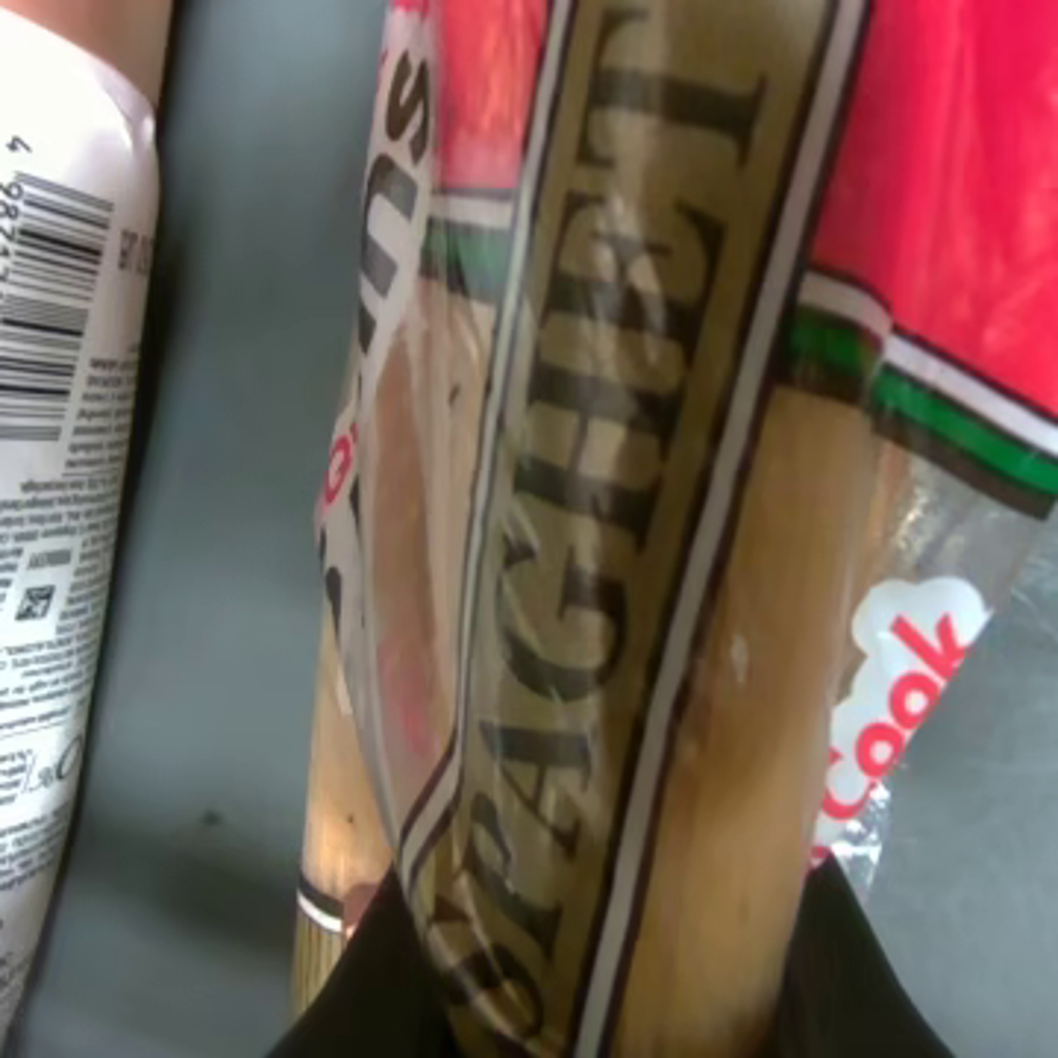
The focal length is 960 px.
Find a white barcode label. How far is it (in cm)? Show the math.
Location: (42, 263)
Edge pixels: (0, 439), (58, 187)
Apparent span = sqrt((58 - 0)^2 + (439 - 187)^2) = 259 px
Actual span: about 2.6 cm
Depth = focal length * actual span / apparent span = 960 * 2.6 / 259 = 9.6 cm
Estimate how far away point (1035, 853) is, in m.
0.11
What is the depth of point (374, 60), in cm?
11.4
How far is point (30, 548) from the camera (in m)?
0.11
